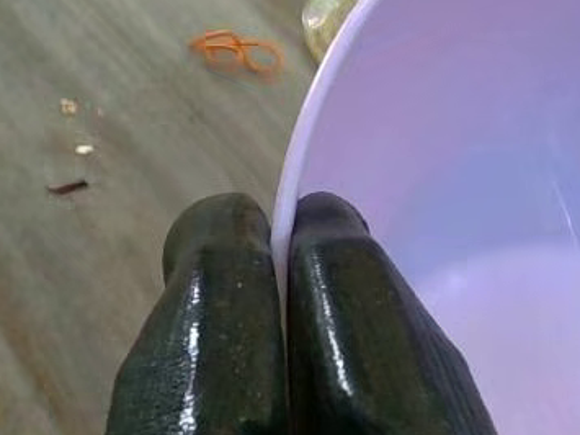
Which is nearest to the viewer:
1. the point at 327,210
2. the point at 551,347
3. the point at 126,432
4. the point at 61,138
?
the point at 126,432

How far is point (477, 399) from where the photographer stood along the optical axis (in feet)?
0.22

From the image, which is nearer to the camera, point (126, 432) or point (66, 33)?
point (126, 432)

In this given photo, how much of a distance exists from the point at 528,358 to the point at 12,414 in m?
0.10

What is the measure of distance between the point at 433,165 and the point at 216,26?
0.16 m

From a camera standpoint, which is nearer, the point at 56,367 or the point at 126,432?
the point at 126,432

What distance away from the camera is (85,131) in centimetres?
19.0

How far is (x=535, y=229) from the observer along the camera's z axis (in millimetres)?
137

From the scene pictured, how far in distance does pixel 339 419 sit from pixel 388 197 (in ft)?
0.21

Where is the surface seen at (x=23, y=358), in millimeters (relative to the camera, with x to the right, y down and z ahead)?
(-55, 29, 135)

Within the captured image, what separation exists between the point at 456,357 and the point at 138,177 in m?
0.13

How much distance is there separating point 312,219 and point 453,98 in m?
0.05

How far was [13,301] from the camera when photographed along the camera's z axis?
143mm

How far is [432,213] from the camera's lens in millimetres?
128

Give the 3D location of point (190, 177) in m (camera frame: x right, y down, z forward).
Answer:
(-0.029, -0.012, 0.192)

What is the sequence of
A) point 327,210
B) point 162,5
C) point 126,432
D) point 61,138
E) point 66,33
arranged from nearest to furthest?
point 126,432 < point 327,210 < point 61,138 < point 66,33 < point 162,5

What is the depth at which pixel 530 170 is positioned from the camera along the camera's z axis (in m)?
0.14

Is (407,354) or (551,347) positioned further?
(551,347)

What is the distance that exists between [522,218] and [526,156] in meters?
0.01

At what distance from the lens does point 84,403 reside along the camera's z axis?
134mm

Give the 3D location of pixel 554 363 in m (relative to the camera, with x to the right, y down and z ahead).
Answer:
(0.053, 0.029, 0.135)

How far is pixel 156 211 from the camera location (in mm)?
177

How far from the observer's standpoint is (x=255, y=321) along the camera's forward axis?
0.217 feet
